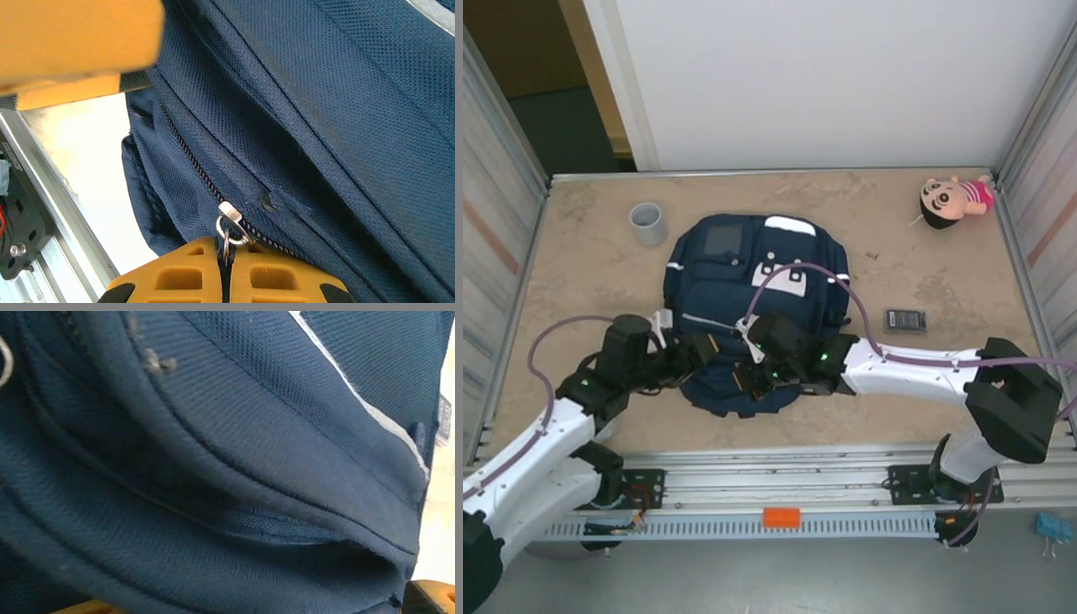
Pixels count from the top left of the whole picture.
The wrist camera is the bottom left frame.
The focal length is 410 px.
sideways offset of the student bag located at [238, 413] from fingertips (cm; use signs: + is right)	-0.8
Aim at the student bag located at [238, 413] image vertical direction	up
